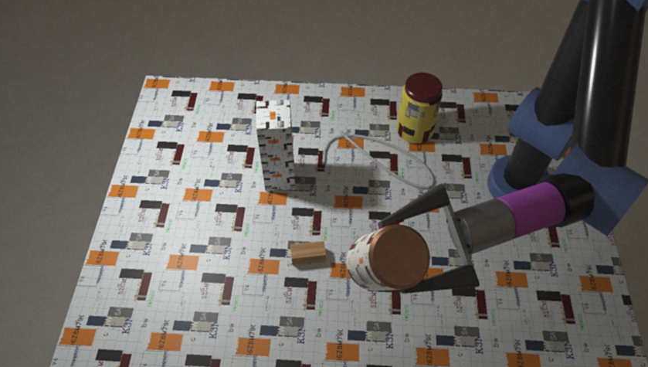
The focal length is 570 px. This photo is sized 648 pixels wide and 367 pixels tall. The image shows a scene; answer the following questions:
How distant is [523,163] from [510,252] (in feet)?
0.560

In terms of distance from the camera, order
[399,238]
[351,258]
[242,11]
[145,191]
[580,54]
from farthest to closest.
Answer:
1. [242,11]
2. [145,191]
3. [580,54]
4. [351,258]
5. [399,238]

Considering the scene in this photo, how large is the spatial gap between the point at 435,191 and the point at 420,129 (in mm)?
500

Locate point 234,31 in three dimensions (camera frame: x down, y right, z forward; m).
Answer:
(-0.716, -0.421, 2.696)

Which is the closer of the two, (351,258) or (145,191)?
(351,258)

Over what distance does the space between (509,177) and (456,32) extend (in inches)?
68.46

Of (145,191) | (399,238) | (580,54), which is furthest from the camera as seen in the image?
(145,191)

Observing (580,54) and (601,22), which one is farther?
(580,54)

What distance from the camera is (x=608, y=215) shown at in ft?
2.431

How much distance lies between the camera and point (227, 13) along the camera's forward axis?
2770mm

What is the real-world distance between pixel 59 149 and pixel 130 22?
2.582ft

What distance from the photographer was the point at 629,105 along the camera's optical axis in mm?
752

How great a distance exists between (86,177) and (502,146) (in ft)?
5.328

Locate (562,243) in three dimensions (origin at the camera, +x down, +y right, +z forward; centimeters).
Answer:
(11.6, 45.9, 110.1)

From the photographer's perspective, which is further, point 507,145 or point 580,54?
point 507,145

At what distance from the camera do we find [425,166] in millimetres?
1199

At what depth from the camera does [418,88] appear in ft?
3.742

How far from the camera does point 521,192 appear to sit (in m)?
0.745

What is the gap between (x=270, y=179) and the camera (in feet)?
3.735

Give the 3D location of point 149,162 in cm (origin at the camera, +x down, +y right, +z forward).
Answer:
(-4.4, -36.9, 121.2)

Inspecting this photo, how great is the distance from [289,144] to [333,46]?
5.520ft

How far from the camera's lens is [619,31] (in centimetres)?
74.2

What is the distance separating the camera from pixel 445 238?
1107 millimetres
